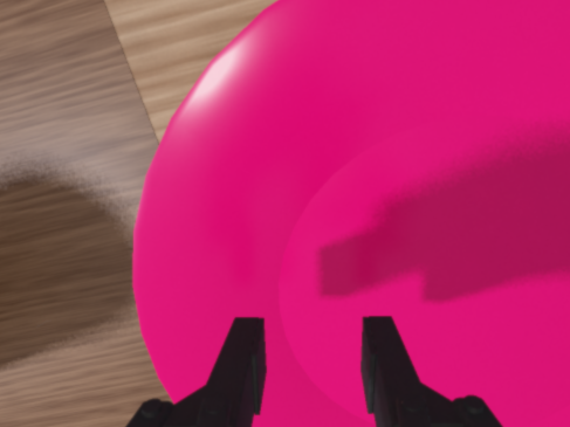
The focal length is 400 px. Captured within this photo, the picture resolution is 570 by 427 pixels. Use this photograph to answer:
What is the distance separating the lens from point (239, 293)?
0.552ft

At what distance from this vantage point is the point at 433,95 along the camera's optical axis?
13.3 cm

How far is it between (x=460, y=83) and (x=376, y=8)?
0.123ft

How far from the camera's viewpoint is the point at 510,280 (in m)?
0.156

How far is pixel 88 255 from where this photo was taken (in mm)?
181

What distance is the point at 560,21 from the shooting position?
0.382ft

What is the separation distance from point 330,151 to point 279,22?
0.149 feet

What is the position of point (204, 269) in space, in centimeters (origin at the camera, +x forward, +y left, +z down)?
(16.3, 3.1, 2.2)

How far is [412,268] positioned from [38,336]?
175 mm

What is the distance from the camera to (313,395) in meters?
0.187

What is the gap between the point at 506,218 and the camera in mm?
148

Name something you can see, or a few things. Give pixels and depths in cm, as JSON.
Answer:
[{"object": "plate", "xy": [446, 204], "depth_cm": 14.9}]

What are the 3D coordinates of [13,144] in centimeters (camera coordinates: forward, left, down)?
(16.7, 10.5, -2.7)

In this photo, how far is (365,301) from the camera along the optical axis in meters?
0.168
